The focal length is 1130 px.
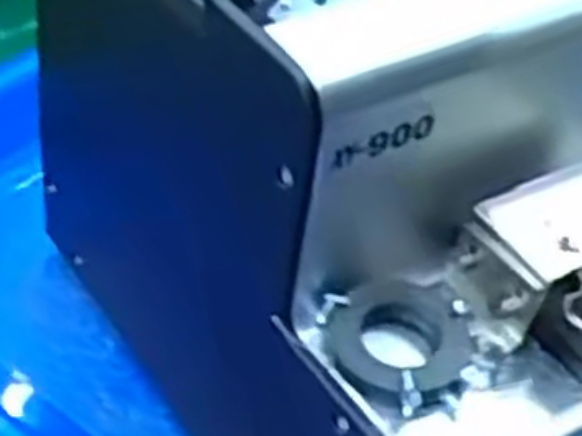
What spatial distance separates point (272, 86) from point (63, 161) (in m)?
0.14

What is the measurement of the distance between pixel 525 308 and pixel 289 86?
76mm

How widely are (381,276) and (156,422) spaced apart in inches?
3.87

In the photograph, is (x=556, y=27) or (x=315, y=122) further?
(x=556, y=27)

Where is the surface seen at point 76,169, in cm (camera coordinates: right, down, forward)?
(-6.5, -1.5, 34.0)

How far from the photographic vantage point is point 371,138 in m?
0.23

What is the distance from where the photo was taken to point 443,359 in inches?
9.63

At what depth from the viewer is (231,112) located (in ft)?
0.78

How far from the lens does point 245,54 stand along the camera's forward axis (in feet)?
0.74

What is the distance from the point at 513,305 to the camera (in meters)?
0.25

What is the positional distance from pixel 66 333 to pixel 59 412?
32 mm

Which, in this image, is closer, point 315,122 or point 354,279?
point 315,122

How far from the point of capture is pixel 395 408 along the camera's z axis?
239mm

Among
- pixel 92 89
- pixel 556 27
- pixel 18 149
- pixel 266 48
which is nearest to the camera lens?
pixel 266 48

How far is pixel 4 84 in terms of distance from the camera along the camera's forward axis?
0.40 m

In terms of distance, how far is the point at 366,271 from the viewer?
0.855ft

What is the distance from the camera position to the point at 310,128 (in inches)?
8.71

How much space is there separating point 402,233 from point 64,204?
0.429ft

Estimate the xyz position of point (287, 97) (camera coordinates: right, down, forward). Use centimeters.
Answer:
(-0.1, -2.4, 22.1)

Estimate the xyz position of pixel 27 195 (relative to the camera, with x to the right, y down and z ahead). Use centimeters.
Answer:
(-9.2, -0.8, 39.0)

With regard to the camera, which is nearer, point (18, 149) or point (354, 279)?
point (354, 279)

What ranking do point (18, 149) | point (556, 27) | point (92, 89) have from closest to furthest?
point (556, 27) < point (92, 89) < point (18, 149)
